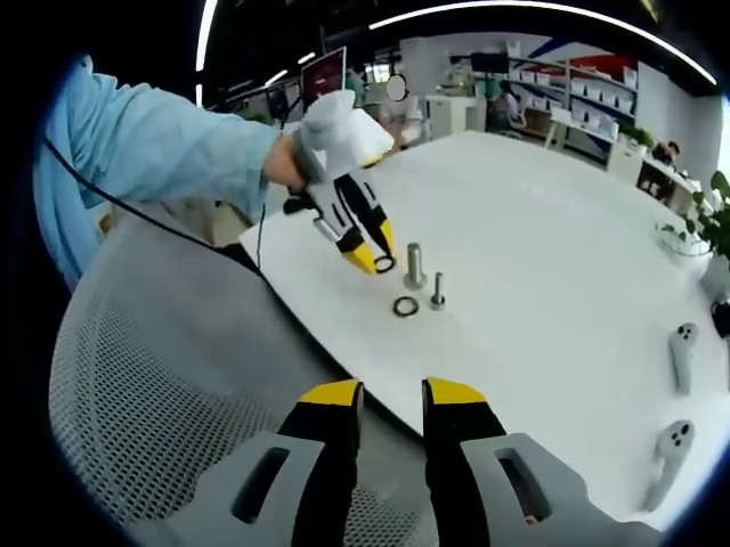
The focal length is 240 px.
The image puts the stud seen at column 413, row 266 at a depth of 32.0 cm.
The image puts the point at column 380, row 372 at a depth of 26.1 cm.
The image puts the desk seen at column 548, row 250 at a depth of 35.9 cm.
